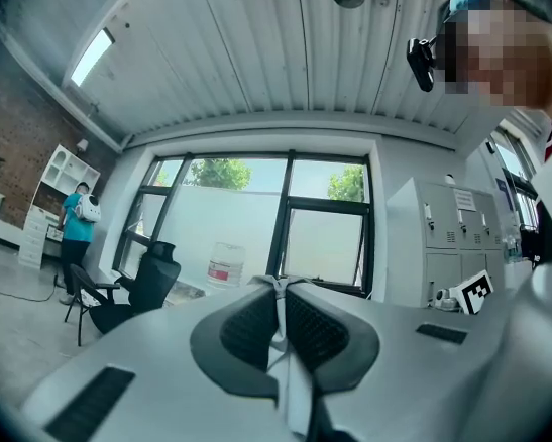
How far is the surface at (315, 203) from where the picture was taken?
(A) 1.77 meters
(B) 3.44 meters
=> A
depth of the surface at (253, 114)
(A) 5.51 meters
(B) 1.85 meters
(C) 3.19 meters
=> B
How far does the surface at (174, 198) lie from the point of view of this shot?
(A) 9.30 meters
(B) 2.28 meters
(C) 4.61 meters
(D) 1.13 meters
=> B
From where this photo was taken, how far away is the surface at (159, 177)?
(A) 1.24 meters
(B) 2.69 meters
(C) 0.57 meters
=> B
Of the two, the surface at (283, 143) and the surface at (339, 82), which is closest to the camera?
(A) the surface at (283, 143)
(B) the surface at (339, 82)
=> B
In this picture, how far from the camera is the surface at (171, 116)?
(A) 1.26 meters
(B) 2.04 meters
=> B
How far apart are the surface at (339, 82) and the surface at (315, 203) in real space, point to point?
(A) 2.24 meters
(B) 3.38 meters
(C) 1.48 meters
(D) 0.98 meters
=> C
